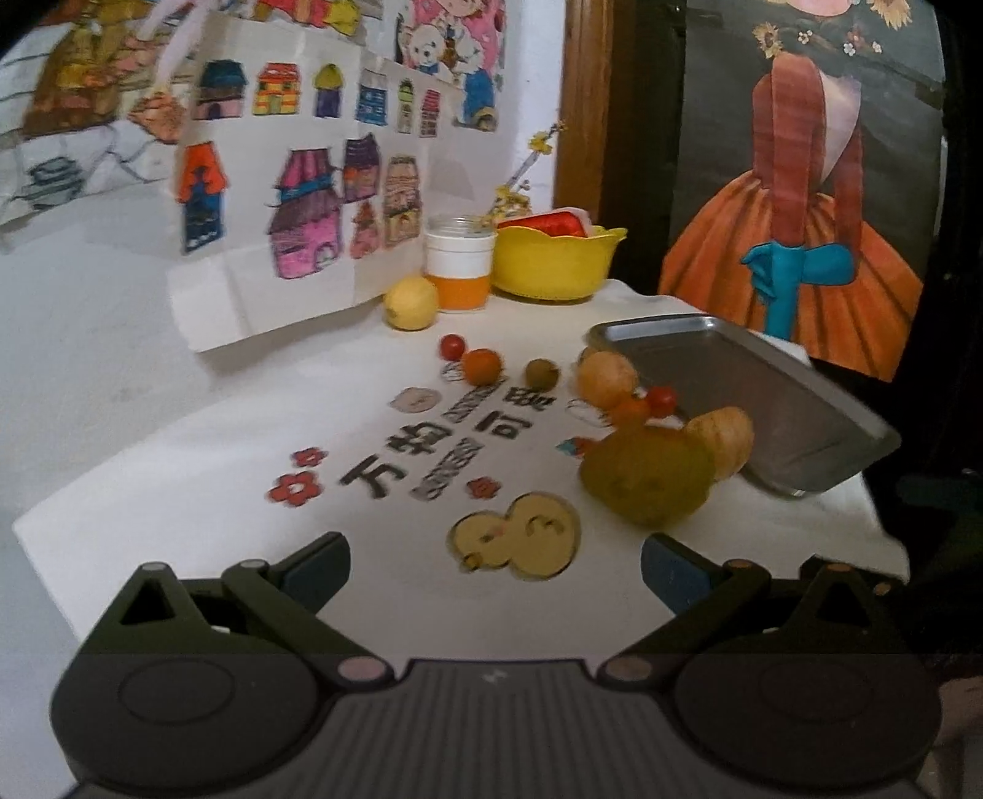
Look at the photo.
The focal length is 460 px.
Which object has the smaller footprint in reality, the orange tomato at pixel (x=479, y=364) or the lemon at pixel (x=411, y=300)? Return JSON.
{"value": "orange tomato"}
To place the metal tray at pixel (x=817, y=436) at the horizontal centre of the image, should we move it left or right? Return JSON.
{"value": "left"}
Compared to the metal tray at pixel (x=817, y=436), does the red cherry tomato at pixel (x=452, y=345) lie to the left or the right in this wrist-camera image? Return JSON.
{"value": "left"}
To get to the metal tray at pixel (x=817, y=436), must the lemon move right or left in the picture? Return JSON.
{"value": "right"}
which direction does the metal tray at pixel (x=817, y=436) need to be dragged to reach the orange tomato at pixel (x=479, y=364), right or left? Return JSON.
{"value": "left"}
Starting at the metal tray at pixel (x=817, y=436) in the picture, would you move down or up to reach the lemon? Return JSON.
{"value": "up"}
